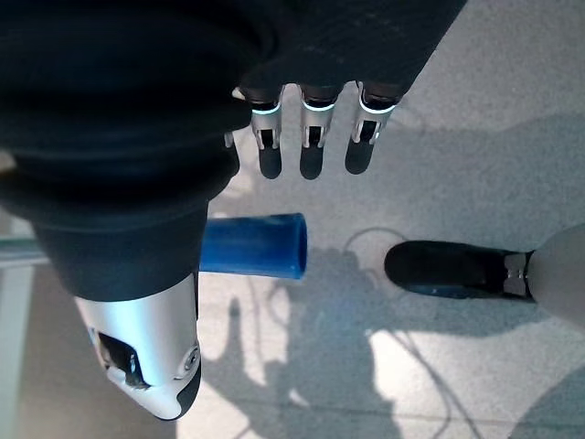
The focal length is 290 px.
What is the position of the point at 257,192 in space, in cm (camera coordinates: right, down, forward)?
(-3.5, -6.8, 47.5)

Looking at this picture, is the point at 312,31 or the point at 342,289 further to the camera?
the point at 342,289

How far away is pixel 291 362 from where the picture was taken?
0.43m

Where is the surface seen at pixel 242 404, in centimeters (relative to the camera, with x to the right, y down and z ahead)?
(-5.3, 25.6, 43.2)

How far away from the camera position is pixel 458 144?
42.1 centimetres

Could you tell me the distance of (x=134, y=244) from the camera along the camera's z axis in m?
0.07

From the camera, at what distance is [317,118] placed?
0.16 meters

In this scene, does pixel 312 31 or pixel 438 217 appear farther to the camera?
pixel 438 217

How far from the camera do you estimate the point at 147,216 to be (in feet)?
0.20

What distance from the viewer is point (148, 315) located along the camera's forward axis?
0.10 meters

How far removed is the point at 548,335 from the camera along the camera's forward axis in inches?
15.34

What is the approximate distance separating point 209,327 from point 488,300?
16.20 inches

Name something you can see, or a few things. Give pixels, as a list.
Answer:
- blue grip (251, 245)

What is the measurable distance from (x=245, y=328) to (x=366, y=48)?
42.5 centimetres

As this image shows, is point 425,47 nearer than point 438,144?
Yes

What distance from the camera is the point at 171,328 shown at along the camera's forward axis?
0.362 ft

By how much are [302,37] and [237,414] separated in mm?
487
